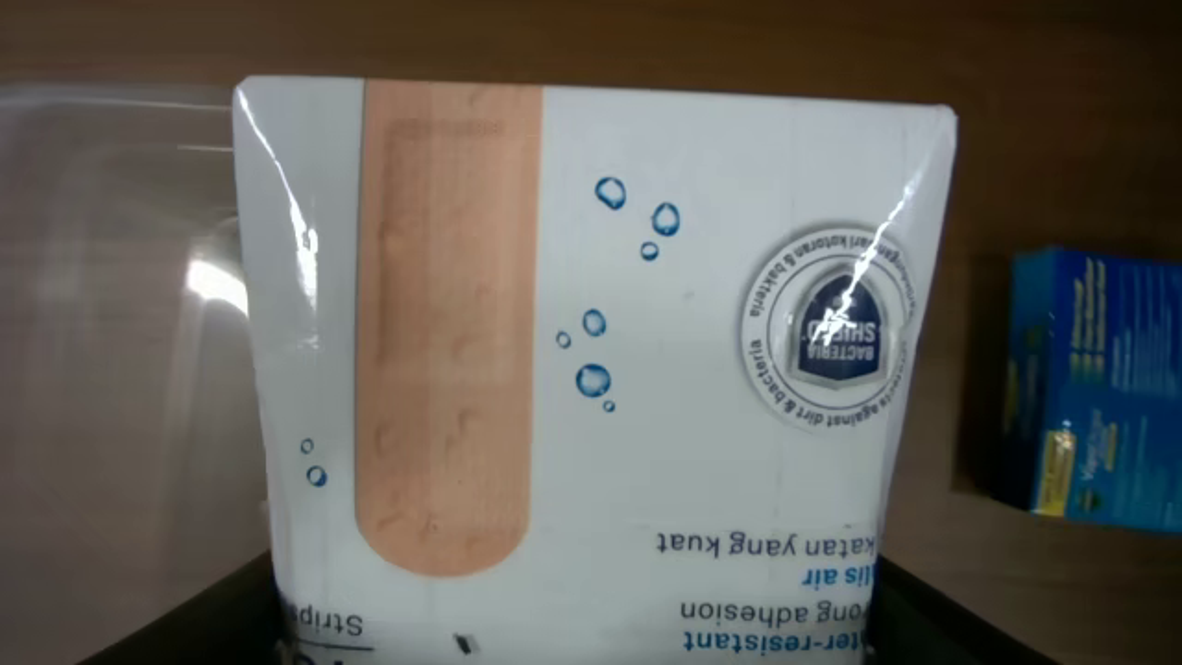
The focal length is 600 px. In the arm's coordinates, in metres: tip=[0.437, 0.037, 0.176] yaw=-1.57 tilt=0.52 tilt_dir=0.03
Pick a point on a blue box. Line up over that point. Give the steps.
Blue box: pixel (1090, 470)
Spot straight below the gripper: (584, 550)
Error right in the picture ≈ 0.206 m
Error up in the picture ≈ -0.006 m (as if seen from straight overhead; perspective puts the point's pixel above the landing spot)
Picture right, in the arm's axes = (cos(yaw), sin(yaw)) = (cos(-1.57), sin(-1.57)) = (0.001, -1.000)
Picture up, in the arm's axes = (-sin(yaw), cos(yaw)) = (1.000, 0.001)
Move = error right × picture right + error up × picture up = 0.206 × (0.001, -1.000) + (-0.006) × (1.000, 0.001) = (-0.006, -0.206) m
New position = tip + move = (0.437, 0.037) + (-0.006, -0.206) = (0.431, -0.169) m
Length of the move = √((-0.006)² + (-0.206)²) = 0.206 m
Lined up before the move (within 0.02 m)? 0.206 ≥ 0.02, so no
